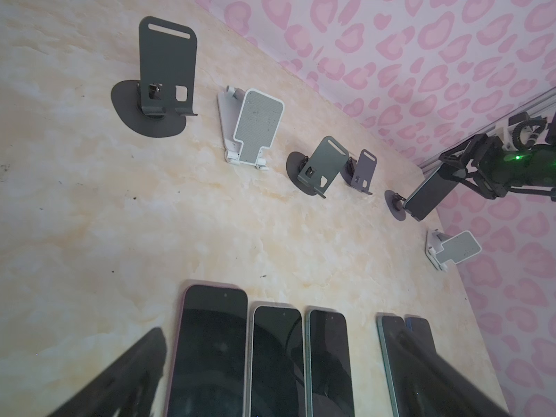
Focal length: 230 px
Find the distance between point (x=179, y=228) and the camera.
around 26.4 centimetres
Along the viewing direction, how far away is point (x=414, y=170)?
around 81.3 centimetres
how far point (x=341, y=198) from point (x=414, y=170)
around 49.1 centimetres
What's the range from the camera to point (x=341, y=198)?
around 48.0 centimetres
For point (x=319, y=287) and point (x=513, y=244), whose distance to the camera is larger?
point (x=513, y=244)
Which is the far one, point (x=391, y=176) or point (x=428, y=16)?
point (x=391, y=176)
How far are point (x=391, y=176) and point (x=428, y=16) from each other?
around 34.7 centimetres
